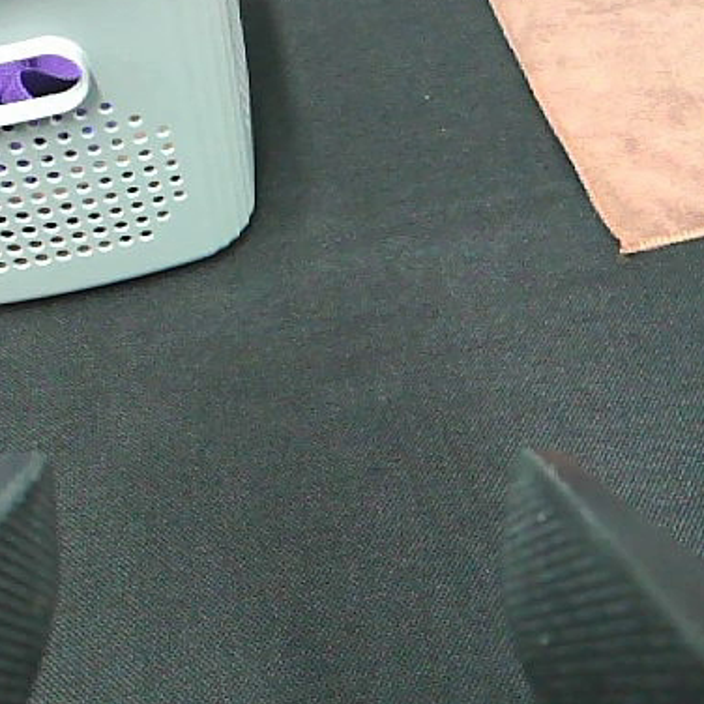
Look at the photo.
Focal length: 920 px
Input: Do I correct left or right to get aligned with the grey basket at pixel (17, 188)?
Output: Left
Input: fingertips to the grey basket at pixel (17, 188), forward component along the tool axis only? Give it in centimetres. No need to be exact.
Output: Approximately 29 centimetres
